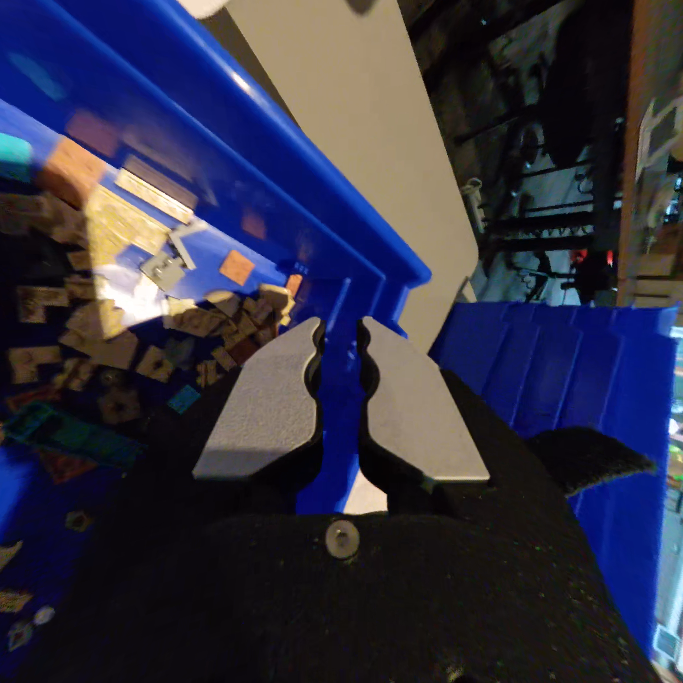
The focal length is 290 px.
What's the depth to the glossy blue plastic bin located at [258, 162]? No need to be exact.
about 0.10 m
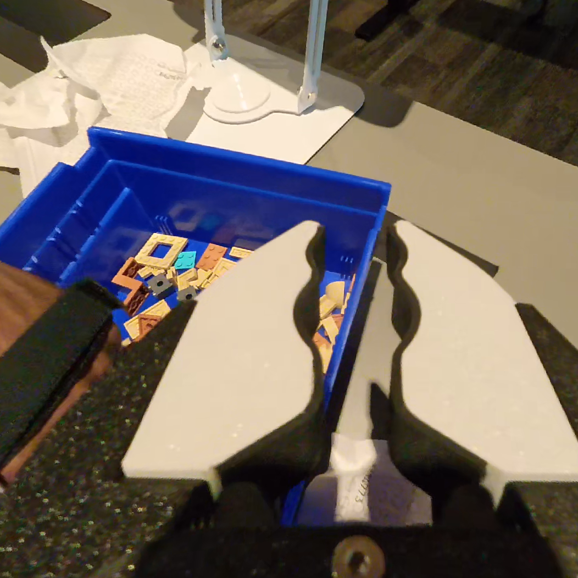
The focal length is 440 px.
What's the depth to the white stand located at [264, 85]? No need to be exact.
about 0.47 m
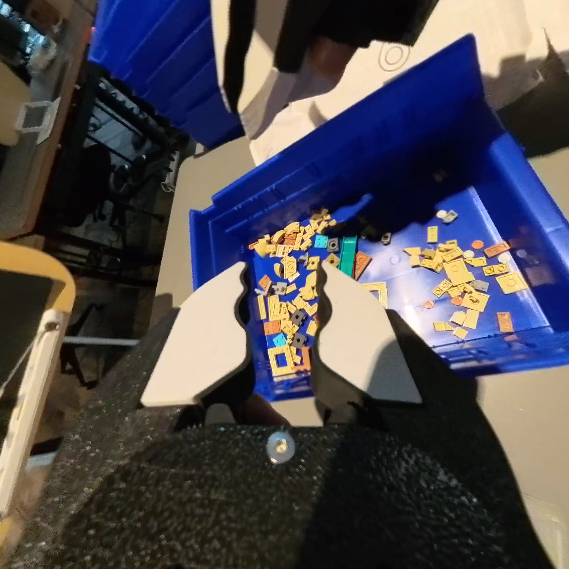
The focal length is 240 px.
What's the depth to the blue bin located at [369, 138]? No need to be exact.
about 0.22 m
